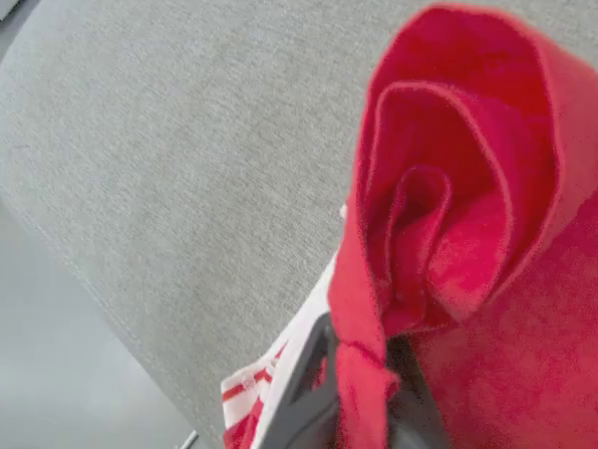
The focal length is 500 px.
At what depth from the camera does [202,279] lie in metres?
0.231

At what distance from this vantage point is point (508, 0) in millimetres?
183

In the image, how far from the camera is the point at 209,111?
26.9 centimetres

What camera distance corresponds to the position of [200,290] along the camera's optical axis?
0.755ft

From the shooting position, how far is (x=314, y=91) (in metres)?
0.228

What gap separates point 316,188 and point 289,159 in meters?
0.024

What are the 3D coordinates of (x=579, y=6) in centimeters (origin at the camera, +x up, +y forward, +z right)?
(7.2, 16.5, 9.3)

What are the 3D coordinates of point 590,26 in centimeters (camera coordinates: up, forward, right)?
(6.4, 15.9, 9.4)

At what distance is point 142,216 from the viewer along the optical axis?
26.4 centimetres

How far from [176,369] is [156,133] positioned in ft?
0.420

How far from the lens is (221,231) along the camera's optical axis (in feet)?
0.769

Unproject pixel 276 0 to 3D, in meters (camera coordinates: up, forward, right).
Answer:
(0.112, 0.274, -0.010)

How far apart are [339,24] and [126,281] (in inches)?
6.18

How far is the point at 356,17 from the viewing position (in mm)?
230

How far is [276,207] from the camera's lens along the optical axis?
0.218 metres
